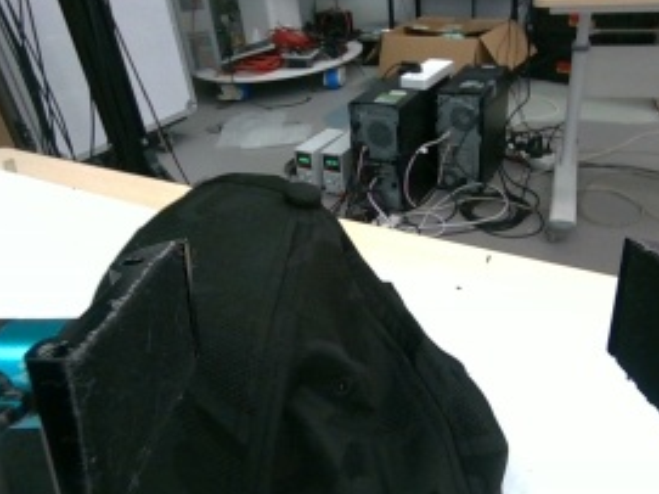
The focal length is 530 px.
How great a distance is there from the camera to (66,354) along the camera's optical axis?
6.2 centimetres

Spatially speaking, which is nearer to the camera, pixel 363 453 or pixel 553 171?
pixel 363 453

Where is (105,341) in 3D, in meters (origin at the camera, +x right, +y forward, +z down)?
(-0.028, 0.068, 0.012)

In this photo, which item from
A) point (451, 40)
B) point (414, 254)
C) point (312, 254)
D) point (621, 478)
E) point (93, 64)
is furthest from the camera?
point (451, 40)

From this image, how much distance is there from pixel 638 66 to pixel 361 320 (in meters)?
1.63

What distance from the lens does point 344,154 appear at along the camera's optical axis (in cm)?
174.1

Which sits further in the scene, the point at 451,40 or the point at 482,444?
the point at 451,40

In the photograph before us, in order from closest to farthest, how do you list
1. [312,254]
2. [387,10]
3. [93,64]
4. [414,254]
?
[312,254], [414,254], [93,64], [387,10]

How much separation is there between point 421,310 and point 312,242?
14.1 cm

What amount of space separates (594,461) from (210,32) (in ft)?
9.79

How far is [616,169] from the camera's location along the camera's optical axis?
1.78m

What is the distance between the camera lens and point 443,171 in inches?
67.79

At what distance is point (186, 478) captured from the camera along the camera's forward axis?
17.8 centimetres

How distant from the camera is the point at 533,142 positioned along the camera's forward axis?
192.6 centimetres

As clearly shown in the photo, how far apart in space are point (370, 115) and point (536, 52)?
1498 mm

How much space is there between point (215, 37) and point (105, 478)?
308.0 centimetres

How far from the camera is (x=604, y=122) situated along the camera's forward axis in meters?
2.13

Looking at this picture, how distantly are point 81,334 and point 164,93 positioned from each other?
97.37 inches

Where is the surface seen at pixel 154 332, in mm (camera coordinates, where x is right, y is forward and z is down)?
(-27, 82, 13)

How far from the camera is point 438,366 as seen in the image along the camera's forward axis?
18.7cm

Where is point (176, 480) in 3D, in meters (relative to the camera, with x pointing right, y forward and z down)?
(-0.052, 0.181, 0.079)

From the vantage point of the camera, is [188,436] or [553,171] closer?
[188,436]

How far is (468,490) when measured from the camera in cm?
17.3
